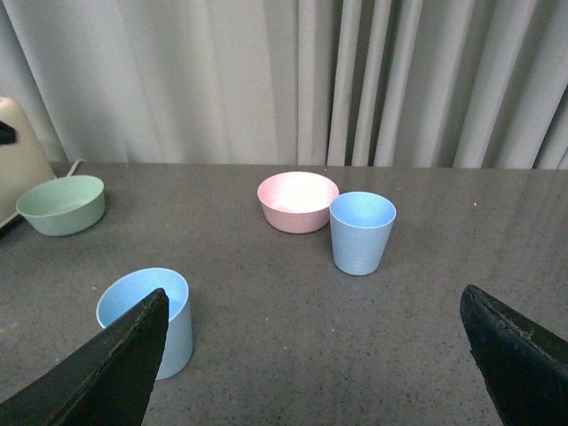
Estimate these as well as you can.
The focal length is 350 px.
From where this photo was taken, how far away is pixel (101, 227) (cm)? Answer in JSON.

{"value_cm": 53.8}

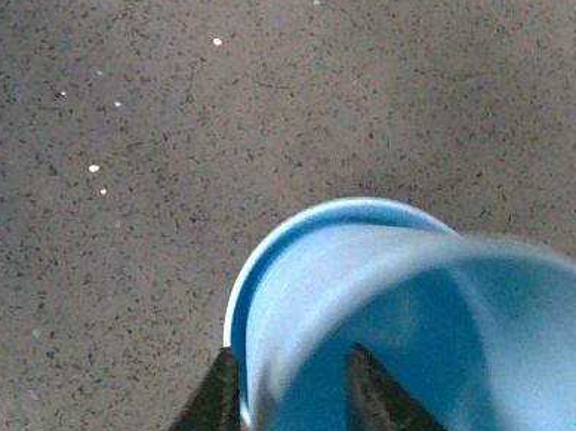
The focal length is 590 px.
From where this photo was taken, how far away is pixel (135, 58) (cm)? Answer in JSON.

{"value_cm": 24.7}

